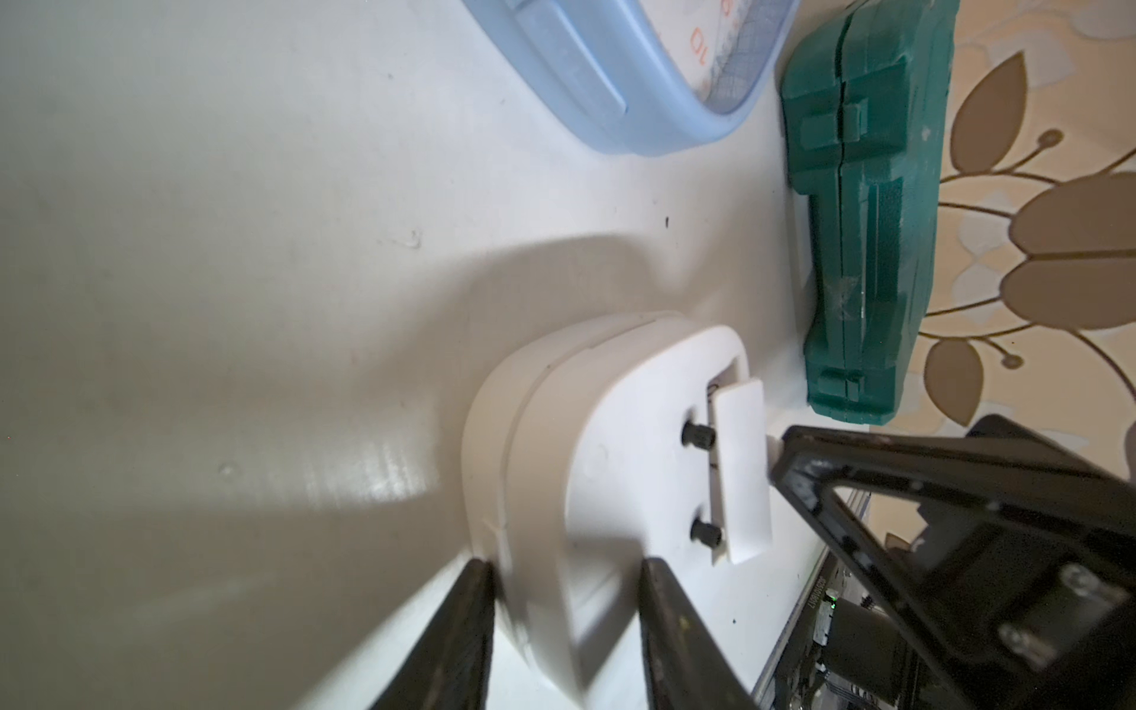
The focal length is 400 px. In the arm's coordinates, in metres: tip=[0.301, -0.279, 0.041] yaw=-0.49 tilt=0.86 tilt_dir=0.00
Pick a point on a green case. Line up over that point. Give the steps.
Green case: pixel (865, 82)
Spot straight below the gripper: (567, 579)
Offset right in the image ~ 0.181 m
Offset up in the image ~ 0.162 m
Image right, in the arm's axes = (cos(yaw), sin(yaw)) = (cos(-0.49), sin(-0.49)) = (0.882, -0.471)
Image up, in the arm's axes = (-sin(yaw), cos(yaw)) = (0.471, 0.882)
Move = offset right * image right + offset up * image up = 0.181 * (0.882, -0.471) + 0.162 * (0.471, 0.882) = (0.236, 0.058) m
Goal = tip + move = (0.301, -0.279) + (0.236, 0.058) = (0.537, -0.221) m
Length of the move = sqrt(0.236**2 + 0.058**2) = 0.243 m
Lined up already (within 0.02 m)? 0.243 >= 0.02, so no
